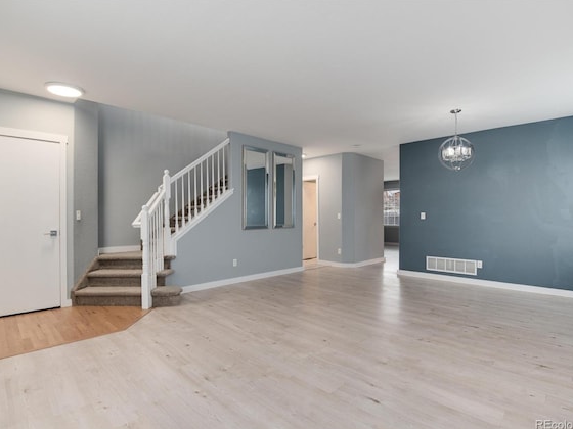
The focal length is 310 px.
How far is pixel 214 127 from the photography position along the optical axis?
5273 millimetres

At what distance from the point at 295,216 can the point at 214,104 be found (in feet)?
10.6

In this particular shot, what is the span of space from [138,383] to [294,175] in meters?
5.16

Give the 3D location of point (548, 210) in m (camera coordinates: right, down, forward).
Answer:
(4.08, -0.05, 5.05)

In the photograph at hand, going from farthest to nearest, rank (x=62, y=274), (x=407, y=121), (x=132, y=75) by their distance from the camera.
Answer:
(x=407, y=121) > (x=62, y=274) > (x=132, y=75)

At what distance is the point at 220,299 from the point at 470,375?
10.2ft

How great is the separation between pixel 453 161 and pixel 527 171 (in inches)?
65.5

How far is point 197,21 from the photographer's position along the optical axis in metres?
2.35

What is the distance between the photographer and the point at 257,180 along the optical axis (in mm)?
6010

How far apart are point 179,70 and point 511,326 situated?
4449 mm

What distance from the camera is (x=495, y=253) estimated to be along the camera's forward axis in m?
5.51

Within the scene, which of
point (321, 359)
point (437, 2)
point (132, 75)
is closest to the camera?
point (437, 2)

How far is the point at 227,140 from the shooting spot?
552cm

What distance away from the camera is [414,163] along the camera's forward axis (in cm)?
651

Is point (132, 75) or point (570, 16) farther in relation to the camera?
point (132, 75)

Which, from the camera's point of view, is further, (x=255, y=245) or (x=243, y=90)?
(x=255, y=245)

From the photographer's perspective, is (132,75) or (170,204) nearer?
(132,75)

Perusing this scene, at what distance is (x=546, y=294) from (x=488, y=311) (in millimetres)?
1704

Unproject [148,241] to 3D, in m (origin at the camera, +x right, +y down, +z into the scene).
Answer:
(-1.81, 0.36, 4.03)

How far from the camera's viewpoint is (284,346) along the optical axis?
2861 millimetres

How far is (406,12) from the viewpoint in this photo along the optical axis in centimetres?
228

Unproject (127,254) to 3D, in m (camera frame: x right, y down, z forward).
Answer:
(-2.47, 0.63, 4.75)

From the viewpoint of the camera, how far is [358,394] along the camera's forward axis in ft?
6.91
